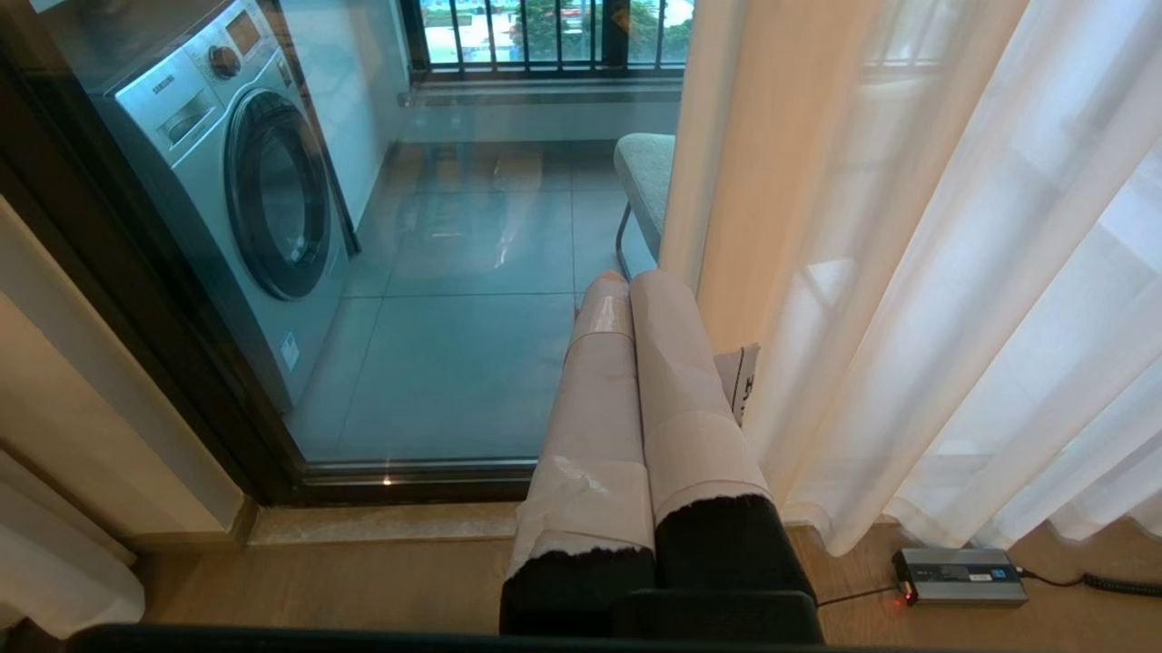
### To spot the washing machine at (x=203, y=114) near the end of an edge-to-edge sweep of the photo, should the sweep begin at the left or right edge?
right

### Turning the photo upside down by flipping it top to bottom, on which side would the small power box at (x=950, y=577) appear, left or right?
right

